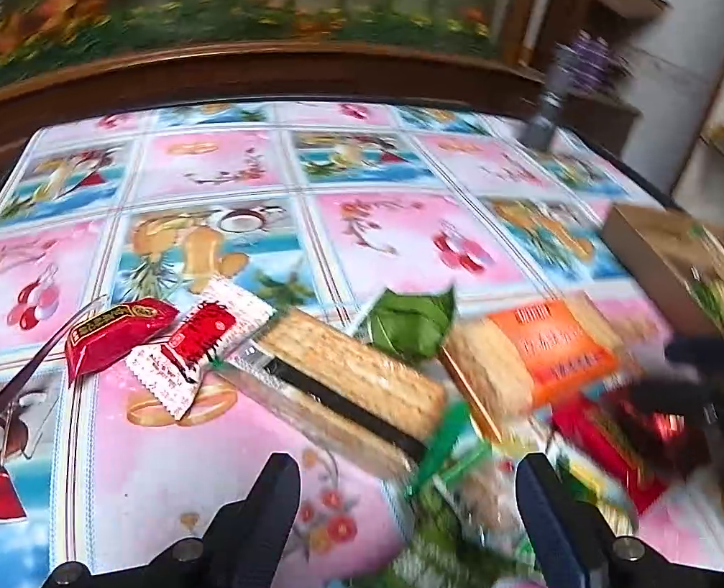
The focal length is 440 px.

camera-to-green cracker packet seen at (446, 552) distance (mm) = 122
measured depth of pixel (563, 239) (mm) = 354
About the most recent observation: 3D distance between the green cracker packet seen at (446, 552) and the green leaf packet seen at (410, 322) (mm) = 110
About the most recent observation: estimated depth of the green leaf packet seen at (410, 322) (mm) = 207
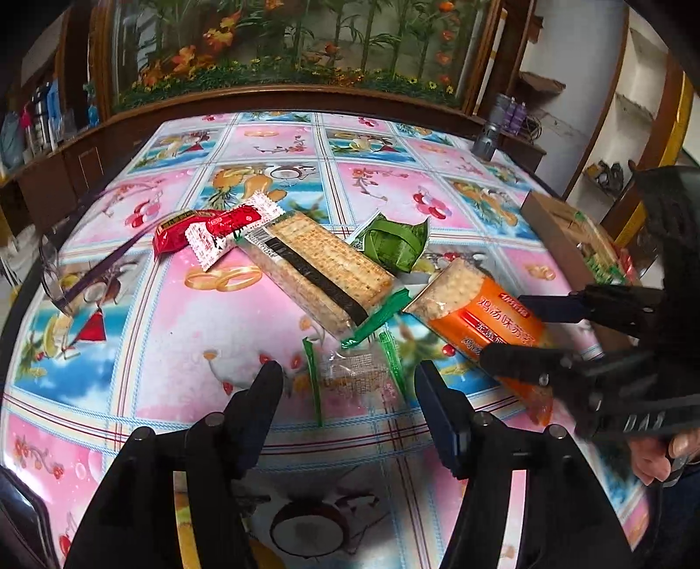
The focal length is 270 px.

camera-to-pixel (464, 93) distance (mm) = 1046
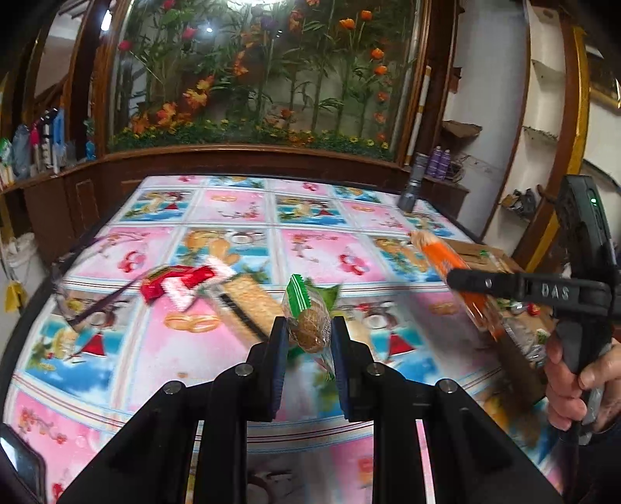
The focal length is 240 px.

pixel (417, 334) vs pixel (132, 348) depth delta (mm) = 73
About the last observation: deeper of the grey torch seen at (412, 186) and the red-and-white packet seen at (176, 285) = grey torch
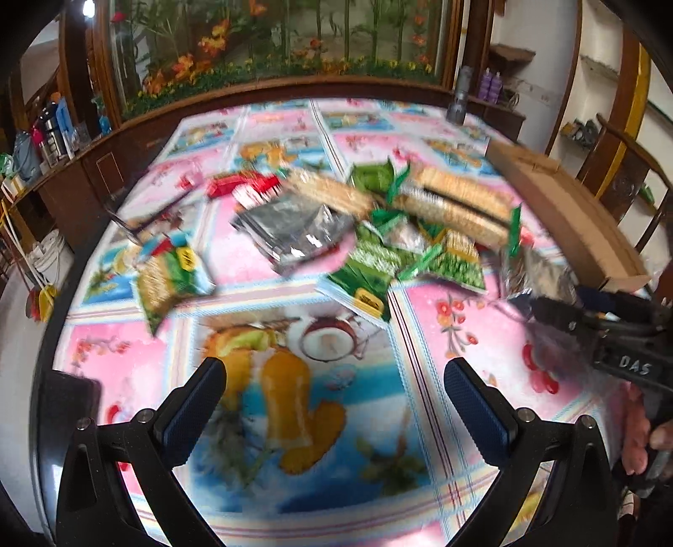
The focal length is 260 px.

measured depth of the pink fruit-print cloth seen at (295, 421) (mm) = 121
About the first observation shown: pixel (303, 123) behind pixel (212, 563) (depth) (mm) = 400
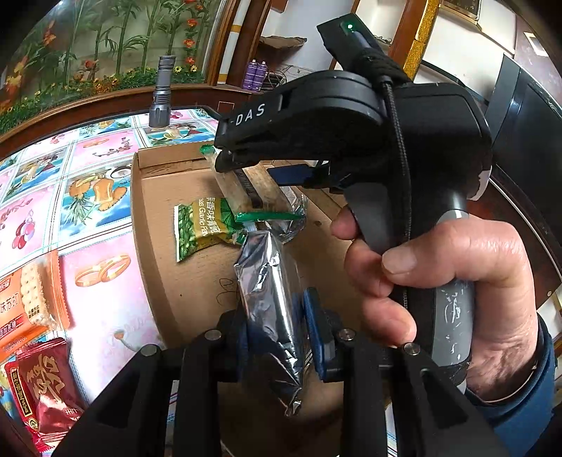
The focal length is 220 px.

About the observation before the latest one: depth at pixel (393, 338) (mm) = 154
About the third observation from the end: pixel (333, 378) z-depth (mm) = 178
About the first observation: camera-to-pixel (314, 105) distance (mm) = 509
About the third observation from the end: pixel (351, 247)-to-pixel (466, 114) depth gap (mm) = 965
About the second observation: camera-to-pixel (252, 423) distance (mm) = 73
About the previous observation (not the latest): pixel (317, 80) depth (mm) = 938
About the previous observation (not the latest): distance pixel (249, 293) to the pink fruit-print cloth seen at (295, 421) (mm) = 91
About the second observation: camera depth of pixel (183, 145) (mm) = 303
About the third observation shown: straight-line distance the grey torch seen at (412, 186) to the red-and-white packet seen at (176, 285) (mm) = 542
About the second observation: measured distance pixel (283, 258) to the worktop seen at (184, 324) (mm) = 73
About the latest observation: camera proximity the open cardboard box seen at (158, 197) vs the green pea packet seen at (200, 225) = green pea packet
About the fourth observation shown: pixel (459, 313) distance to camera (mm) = 165
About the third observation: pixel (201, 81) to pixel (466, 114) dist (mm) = 1861
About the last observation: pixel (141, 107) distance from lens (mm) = 825
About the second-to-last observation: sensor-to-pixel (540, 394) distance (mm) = 123
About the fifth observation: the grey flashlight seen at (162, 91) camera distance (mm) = 299
